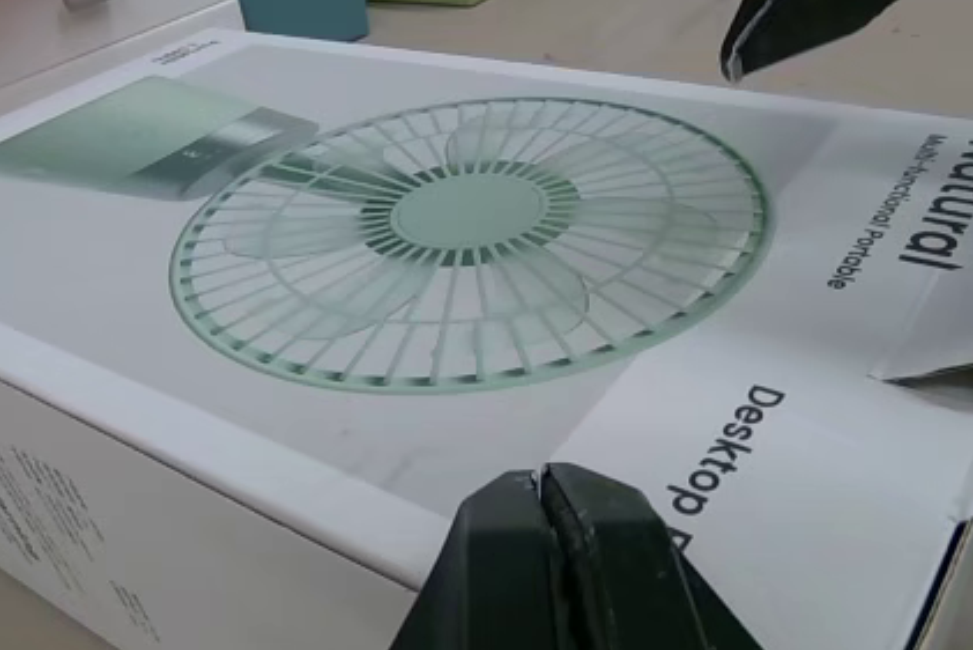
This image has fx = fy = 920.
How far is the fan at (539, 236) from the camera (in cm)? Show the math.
Real size ≈ 9.9 cm
Edge pixels: (171, 283), (765, 208)
Apparent size = √((765 − 171)² + (283 − 208)²) = 599 px
Distance from the camera = focal length × real size ÷ apparent size = 920 × 9.9 ÷ 599 = 15.2 cm
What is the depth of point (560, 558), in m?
0.083
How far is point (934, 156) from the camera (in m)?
0.159
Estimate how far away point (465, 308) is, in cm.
13.7
